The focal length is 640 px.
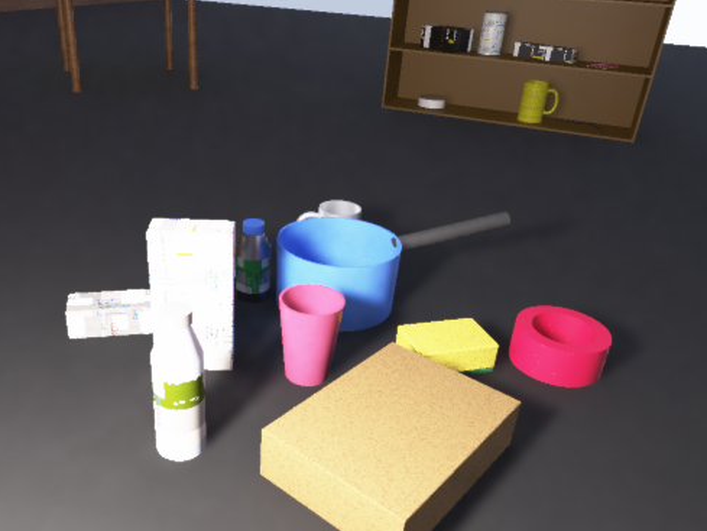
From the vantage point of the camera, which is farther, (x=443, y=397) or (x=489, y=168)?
(x=489, y=168)

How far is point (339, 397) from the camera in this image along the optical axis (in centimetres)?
63.3

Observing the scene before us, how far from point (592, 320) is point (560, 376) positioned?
0.337 ft

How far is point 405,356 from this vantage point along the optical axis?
0.71 metres

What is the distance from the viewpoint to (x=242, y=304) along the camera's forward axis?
891 millimetres

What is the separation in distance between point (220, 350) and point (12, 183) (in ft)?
2.55

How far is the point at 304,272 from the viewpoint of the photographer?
82.3cm

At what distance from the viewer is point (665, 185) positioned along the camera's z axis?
1.57 metres

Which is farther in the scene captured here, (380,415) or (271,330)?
(271,330)

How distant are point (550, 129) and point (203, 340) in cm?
155.0

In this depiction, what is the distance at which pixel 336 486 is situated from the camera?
0.54 m

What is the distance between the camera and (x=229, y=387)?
0.72 meters

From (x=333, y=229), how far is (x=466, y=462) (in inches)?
18.42

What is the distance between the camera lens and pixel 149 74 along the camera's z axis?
7.743 feet

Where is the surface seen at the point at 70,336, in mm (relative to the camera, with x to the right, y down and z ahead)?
(-352, 88, 771)

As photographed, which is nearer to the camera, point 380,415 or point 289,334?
point 380,415

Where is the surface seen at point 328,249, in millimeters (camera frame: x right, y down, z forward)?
(-38, -23, 976)
